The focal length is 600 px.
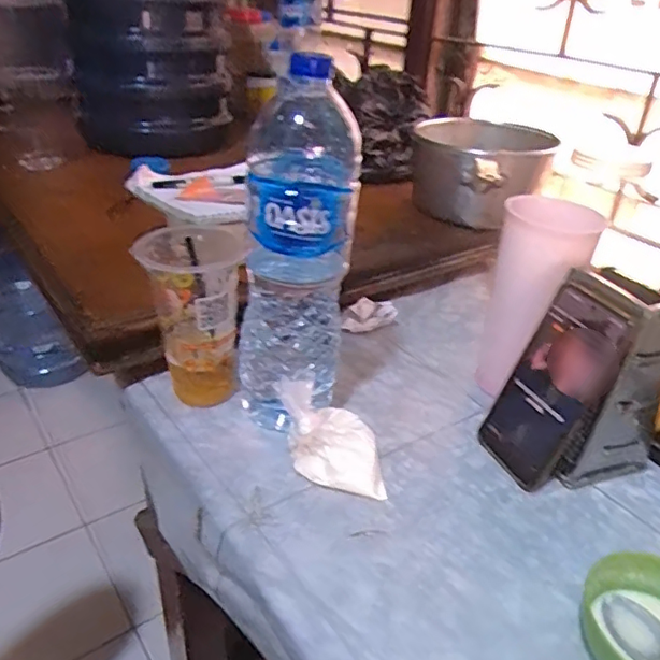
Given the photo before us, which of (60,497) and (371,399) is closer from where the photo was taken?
(371,399)

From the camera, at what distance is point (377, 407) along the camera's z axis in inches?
23.38

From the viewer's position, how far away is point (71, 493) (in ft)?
4.817

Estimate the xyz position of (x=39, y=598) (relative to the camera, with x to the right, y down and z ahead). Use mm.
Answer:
(-634, 585, 1316)

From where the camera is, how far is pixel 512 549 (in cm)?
46.1

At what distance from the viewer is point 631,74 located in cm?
80.8

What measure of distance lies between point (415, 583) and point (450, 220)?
19.22 inches

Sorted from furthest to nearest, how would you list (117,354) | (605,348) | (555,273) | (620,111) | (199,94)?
(199,94) > (620,111) > (117,354) > (555,273) > (605,348)

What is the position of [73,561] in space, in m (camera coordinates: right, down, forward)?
(-0.587, 0.530, 1.381)

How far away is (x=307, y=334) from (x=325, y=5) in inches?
35.11

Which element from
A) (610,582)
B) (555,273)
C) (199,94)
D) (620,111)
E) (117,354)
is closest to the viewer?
(610,582)

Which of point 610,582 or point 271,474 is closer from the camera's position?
point 610,582

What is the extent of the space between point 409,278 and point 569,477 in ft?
1.095

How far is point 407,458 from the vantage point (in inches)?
21.26

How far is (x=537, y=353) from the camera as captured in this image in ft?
1.700

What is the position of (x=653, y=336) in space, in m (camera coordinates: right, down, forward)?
(0.246, 0.005, 0.459)

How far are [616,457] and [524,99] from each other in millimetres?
616

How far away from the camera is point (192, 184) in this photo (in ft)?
2.127

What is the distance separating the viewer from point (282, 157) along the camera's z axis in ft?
1.490

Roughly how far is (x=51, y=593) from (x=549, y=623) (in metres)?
1.249

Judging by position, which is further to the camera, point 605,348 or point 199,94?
point 199,94

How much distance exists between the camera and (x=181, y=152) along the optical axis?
1019 millimetres

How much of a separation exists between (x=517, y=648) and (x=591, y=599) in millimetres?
61
